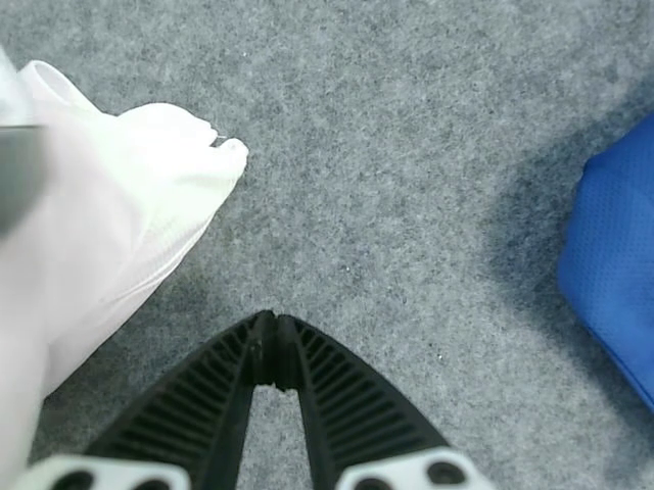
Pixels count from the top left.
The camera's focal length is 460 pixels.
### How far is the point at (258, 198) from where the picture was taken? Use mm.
181mm

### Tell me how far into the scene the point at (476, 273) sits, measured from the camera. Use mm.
172mm

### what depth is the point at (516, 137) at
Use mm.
173mm

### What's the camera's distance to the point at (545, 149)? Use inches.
6.8in

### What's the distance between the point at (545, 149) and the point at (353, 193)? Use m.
0.073m

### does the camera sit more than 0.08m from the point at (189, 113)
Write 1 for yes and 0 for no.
1

